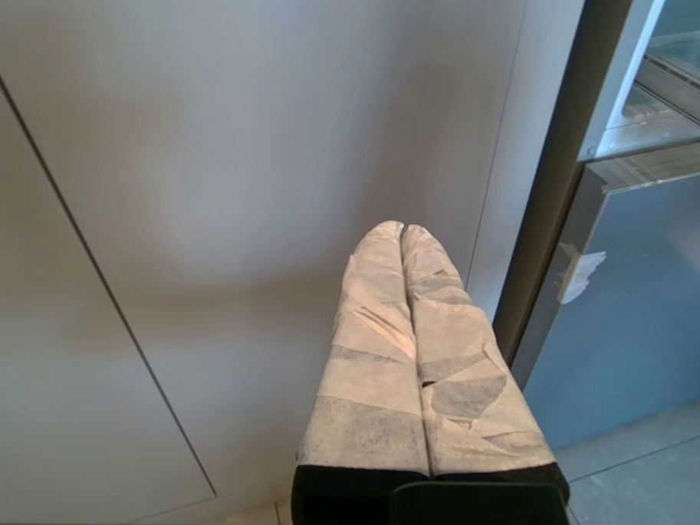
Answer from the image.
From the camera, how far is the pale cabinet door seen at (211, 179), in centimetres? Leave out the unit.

48.0

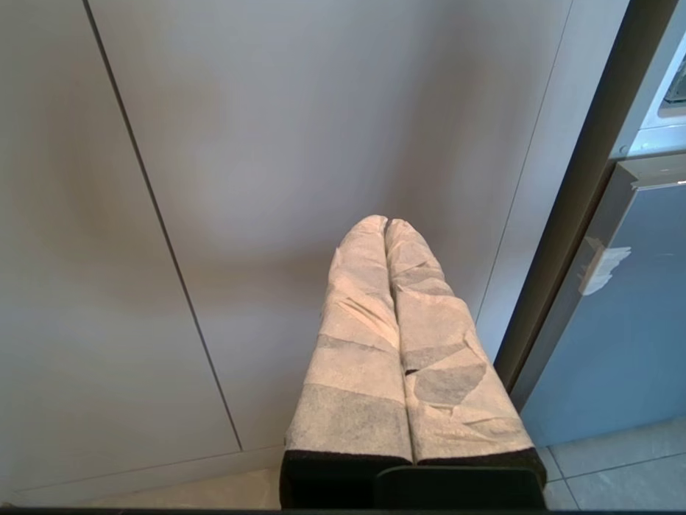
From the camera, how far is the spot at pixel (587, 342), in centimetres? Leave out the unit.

80.5

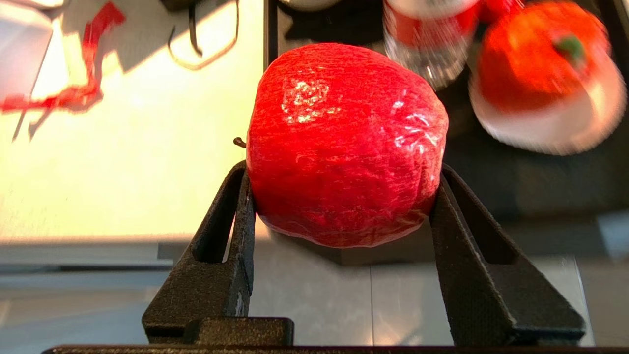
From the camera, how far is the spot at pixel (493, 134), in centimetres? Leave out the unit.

26.1

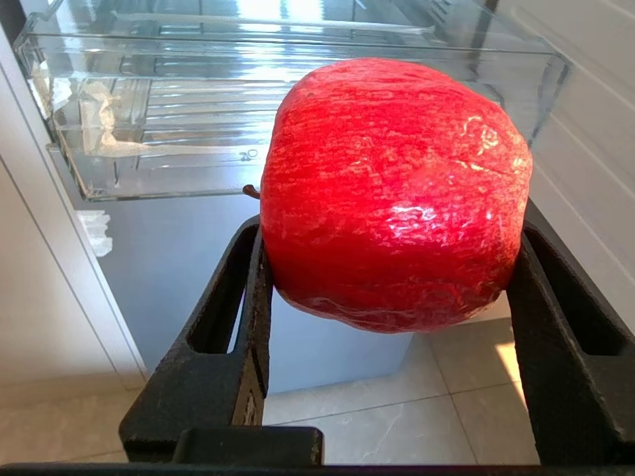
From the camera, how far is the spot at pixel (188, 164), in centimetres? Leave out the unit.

40.1

